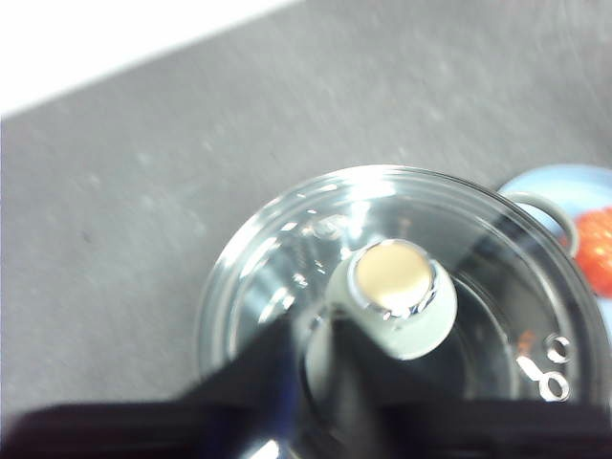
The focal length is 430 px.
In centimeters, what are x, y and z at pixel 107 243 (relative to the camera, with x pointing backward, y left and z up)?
(-49.1, 23.2, -1.5)

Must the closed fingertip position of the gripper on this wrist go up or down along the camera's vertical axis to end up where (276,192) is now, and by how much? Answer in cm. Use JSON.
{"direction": "up", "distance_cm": 7.0}

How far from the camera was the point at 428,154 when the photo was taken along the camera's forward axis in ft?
1.682

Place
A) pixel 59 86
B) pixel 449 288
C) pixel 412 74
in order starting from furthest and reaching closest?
pixel 59 86 → pixel 412 74 → pixel 449 288

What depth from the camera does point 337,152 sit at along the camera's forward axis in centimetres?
52.7

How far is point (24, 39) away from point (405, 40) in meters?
0.519

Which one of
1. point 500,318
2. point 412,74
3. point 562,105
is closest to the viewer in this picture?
point 500,318

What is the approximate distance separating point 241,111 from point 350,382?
1.756 ft

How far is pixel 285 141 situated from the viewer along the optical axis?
0.547m

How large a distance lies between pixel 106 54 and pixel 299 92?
0.298m

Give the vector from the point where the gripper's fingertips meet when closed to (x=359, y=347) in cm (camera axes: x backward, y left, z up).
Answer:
(3.3, -1.1, 0.0)

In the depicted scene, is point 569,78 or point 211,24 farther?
point 211,24

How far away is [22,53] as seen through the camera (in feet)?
1.915

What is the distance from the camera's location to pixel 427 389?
3.26 inches

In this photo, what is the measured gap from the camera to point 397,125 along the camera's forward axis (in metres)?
0.542

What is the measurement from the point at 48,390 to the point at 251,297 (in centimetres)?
24.3

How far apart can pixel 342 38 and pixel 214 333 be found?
517 millimetres

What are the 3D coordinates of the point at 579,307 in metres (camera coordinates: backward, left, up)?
(-0.260, -0.159, -0.046)

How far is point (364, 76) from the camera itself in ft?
1.955

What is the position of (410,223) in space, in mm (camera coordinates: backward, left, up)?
(-333, -75, 5)

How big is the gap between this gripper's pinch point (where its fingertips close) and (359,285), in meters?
0.091

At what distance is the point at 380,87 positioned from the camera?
1.907 ft

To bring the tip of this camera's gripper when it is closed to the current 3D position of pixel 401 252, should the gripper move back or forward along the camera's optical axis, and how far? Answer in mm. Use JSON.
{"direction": "forward", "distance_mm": 93}

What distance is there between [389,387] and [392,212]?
10.24 inches

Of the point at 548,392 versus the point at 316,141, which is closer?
the point at 548,392

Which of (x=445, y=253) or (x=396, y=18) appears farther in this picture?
(x=396, y=18)

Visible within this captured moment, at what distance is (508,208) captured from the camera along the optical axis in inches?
11.68
